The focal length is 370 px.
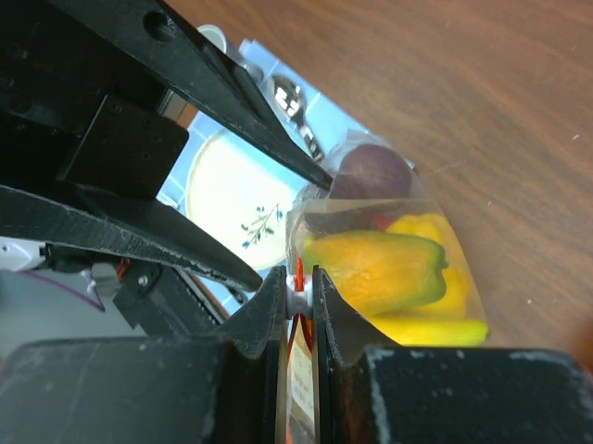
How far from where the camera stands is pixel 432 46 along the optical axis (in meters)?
0.41

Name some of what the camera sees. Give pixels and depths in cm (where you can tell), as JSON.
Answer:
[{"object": "zipper", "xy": [298, 294], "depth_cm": 12.2}, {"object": "pepper", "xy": [379, 268]}]

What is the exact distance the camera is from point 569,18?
1.159 feet

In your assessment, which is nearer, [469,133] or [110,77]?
[110,77]

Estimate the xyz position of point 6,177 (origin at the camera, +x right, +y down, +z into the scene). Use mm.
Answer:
(-101, -17, 122)

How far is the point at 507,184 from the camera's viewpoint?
372 mm

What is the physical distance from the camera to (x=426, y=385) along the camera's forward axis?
3.1cm

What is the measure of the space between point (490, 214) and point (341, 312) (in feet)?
1.12

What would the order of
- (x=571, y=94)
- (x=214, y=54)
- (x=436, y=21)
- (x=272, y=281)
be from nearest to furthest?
(x=272, y=281), (x=214, y=54), (x=571, y=94), (x=436, y=21)

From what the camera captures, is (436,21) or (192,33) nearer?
(192,33)

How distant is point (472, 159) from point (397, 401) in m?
0.41

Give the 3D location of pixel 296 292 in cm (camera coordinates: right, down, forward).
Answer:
(-0.3, 2.2, 12.2)

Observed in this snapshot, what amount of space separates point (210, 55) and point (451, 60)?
34.1cm

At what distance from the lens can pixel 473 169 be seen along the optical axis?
386 millimetres

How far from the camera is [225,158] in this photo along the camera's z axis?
0.51m

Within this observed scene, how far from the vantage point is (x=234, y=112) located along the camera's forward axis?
0.13 meters

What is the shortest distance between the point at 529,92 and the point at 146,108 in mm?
373

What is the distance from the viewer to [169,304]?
55.1 centimetres
